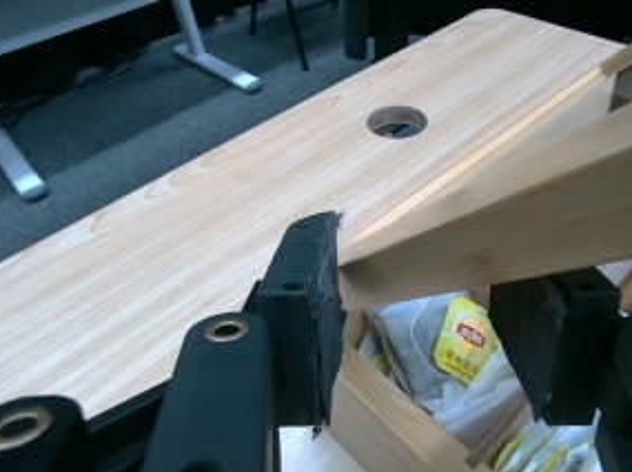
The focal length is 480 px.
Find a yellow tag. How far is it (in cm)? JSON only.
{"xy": [466, 344], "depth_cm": 19.3}
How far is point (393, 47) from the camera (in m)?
1.39
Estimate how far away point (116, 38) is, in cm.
184.5
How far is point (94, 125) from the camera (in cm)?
160.3
